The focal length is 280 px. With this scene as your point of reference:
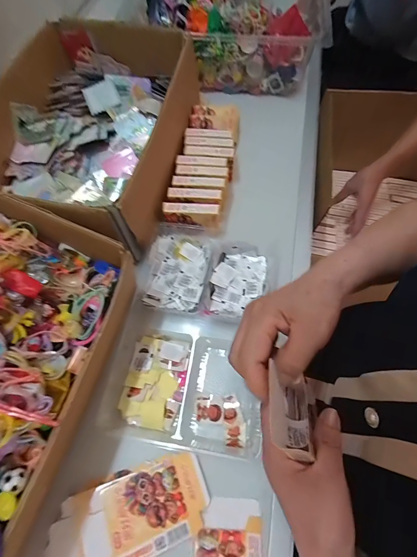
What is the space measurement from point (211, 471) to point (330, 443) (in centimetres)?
19.3

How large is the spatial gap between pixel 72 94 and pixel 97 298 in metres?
0.461

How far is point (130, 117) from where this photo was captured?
1.736 feet

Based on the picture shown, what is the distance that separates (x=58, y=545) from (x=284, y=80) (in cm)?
89.1

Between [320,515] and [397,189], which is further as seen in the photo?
[397,189]

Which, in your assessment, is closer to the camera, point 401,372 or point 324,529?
point 324,529

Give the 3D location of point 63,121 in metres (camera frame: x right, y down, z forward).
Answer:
(-0.268, -0.290, 0.520)

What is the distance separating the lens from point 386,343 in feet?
0.955

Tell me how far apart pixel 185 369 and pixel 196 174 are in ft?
1.066

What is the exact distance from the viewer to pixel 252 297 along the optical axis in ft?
1.442

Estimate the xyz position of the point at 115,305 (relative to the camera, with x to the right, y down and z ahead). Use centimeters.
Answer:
(-11.1, 3.2, 33.5)

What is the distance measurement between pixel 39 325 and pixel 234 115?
1.688 ft

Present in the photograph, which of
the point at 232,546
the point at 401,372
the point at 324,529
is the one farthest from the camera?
the point at 232,546

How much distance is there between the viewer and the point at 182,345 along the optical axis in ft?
1.376

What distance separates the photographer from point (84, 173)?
20.51 inches

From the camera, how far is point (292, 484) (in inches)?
9.01

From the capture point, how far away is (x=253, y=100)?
0.696 m

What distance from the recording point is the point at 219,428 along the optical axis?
37.8cm

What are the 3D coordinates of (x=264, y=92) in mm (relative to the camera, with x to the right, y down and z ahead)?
(134, -446, 676)

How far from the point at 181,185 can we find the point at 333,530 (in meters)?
0.465

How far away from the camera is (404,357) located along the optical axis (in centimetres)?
28.4

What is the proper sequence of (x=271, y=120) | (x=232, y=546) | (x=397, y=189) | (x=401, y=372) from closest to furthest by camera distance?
1. (x=401, y=372)
2. (x=232, y=546)
3. (x=271, y=120)
4. (x=397, y=189)

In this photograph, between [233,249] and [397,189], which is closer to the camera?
[233,249]
